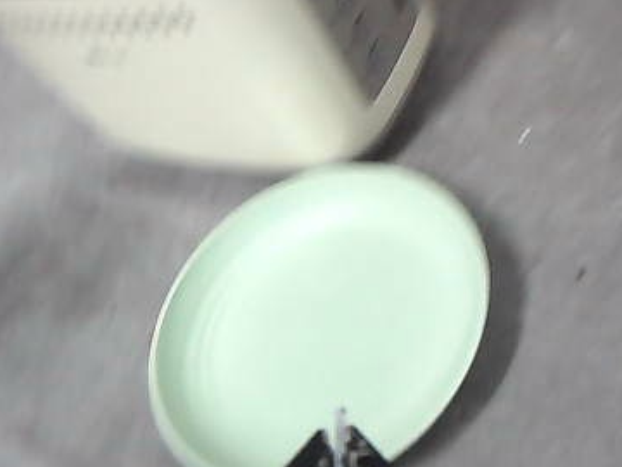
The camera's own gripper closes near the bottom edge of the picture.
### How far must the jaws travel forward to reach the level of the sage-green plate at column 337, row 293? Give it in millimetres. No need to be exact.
298

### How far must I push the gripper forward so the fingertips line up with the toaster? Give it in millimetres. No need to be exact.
293

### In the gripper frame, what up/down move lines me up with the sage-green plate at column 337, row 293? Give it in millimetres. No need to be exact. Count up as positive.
-85

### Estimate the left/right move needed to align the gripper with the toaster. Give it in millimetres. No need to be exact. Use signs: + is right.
-43

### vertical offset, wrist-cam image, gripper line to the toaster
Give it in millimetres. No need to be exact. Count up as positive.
56

